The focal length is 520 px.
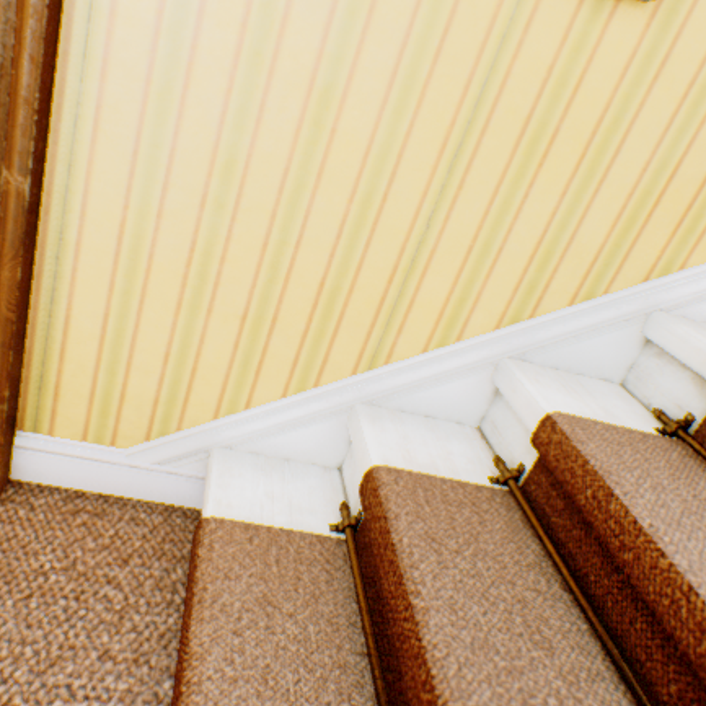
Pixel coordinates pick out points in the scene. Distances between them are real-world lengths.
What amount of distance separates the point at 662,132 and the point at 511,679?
3.78 feet

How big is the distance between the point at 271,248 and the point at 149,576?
87 cm

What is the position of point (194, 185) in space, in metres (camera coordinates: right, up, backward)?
(-0.35, 0.38, -1.09)

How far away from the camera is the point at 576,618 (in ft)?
3.52

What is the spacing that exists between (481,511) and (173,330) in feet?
2.71

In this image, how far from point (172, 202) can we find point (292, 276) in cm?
33

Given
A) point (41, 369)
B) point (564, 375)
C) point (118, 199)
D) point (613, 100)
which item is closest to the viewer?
point (118, 199)

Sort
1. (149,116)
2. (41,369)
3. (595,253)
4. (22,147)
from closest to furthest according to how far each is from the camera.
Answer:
(22,147)
(149,116)
(41,369)
(595,253)

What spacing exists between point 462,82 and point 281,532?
109 centimetres

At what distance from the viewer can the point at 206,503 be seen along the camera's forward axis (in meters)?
1.30

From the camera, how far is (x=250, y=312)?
127cm

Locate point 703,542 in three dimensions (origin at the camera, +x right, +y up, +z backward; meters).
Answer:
(0.58, -0.31, -0.99)

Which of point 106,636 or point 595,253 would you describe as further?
point 595,253

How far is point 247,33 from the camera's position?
0.96m

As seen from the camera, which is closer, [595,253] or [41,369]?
[41,369]

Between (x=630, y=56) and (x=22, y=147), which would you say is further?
(x=630, y=56)

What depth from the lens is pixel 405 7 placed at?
99 cm

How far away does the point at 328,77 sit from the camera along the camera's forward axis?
103 cm

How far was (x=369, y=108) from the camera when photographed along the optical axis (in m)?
1.08

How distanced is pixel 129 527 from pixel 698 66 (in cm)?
176

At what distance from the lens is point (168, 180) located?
1075 mm

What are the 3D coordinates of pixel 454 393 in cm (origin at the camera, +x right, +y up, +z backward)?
(27, -10, -150)

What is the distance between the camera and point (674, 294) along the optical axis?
57.0 inches
